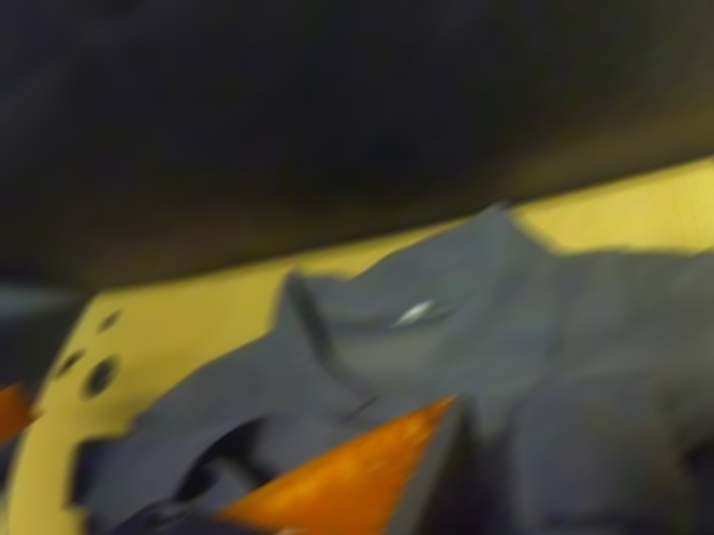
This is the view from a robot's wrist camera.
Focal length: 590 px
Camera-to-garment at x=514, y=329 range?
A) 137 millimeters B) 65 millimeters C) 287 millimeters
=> C) 287 millimeters
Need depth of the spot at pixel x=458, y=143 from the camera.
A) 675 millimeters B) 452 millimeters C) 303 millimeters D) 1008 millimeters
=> C) 303 millimeters
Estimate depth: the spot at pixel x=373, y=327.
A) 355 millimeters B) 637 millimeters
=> A) 355 millimeters
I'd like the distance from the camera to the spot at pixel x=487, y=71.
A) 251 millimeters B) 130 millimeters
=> A) 251 millimeters
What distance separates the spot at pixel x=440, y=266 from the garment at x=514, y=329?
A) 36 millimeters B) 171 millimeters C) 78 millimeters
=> C) 78 millimeters
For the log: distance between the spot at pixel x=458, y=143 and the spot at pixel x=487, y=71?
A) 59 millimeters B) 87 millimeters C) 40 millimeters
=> A) 59 millimeters
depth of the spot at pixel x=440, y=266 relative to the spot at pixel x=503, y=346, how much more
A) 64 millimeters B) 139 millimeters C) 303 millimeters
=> A) 64 millimeters
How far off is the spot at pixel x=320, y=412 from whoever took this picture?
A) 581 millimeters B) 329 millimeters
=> B) 329 millimeters
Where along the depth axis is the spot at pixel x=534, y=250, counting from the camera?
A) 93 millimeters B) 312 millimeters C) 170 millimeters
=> B) 312 millimeters
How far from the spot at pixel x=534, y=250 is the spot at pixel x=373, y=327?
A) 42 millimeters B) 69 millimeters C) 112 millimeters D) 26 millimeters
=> C) 112 millimeters
